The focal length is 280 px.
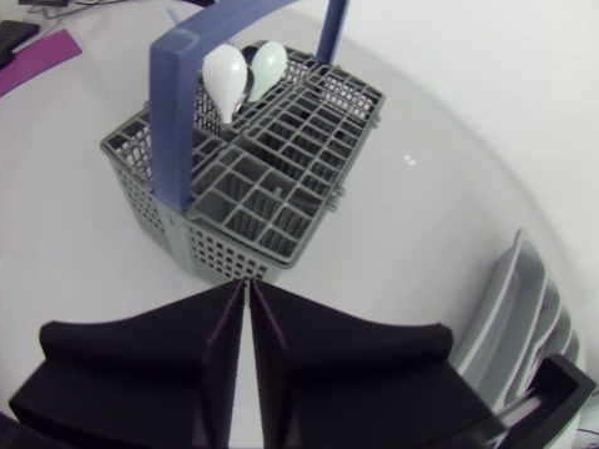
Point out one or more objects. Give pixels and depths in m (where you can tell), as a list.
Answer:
- basket [262, 187]: 0.159 m
- organizer [522, 309]

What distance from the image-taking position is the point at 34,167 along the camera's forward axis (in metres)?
0.237

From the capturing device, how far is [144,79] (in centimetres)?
35.9

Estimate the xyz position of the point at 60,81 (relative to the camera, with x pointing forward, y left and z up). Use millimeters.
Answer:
(319, 412, 255)

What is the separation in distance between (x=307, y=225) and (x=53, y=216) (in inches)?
10.85

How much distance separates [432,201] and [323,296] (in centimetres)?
22.4

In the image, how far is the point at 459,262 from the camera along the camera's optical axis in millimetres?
337

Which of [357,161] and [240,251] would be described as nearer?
[240,251]

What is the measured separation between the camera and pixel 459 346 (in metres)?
0.273

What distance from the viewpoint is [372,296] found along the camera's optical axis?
0.281 meters

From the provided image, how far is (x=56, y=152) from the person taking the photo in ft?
0.844

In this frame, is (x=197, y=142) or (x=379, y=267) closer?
(x=197, y=142)

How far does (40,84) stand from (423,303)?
0.699 meters

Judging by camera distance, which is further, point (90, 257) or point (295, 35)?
point (295, 35)

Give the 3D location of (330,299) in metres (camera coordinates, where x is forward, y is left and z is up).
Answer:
(0.267, -0.031, -0.073)

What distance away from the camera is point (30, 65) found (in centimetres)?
31.9

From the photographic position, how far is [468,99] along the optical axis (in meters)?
0.505
